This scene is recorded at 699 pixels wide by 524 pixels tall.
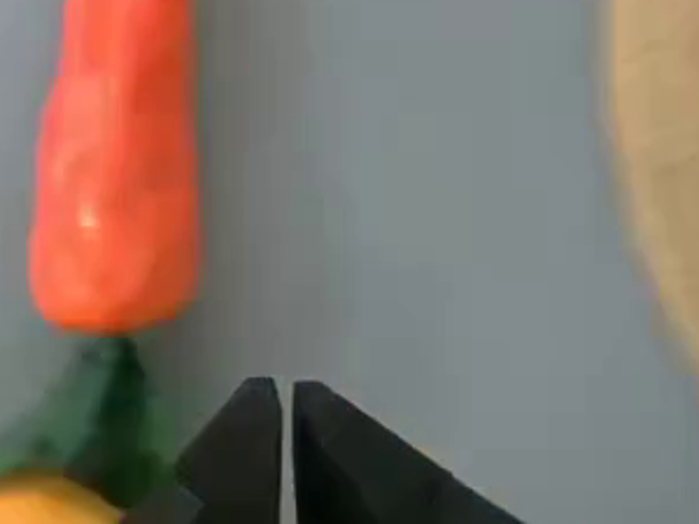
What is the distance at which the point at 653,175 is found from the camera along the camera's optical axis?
0.693ft

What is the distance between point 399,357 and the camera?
0.675 feet

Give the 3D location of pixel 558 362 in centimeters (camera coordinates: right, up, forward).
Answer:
(5.4, -2.7, 21.2)

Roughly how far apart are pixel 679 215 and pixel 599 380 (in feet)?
0.16

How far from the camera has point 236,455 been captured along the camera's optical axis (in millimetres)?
78

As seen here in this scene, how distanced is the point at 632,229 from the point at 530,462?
0.220 feet

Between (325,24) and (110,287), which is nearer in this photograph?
(110,287)

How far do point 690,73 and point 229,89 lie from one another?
11.8cm

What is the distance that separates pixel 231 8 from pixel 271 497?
0.512ft

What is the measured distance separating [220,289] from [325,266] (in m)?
0.03

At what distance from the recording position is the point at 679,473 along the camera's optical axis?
218 mm

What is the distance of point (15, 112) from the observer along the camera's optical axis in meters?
0.19

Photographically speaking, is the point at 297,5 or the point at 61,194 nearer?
the point at 61,194

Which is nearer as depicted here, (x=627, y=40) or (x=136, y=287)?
(x=136, y=287)

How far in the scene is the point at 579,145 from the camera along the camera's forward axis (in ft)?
0.69

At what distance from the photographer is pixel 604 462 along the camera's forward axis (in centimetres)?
21.5

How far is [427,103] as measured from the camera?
20.4 cm

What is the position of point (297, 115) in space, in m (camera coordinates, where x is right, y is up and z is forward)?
(-0.014, 0.038, 0.200)

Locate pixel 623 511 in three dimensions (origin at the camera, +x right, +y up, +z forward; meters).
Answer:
(0.072, -0.067, 0.216)

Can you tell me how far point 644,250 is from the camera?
0.21 meters

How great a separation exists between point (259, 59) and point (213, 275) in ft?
0.19
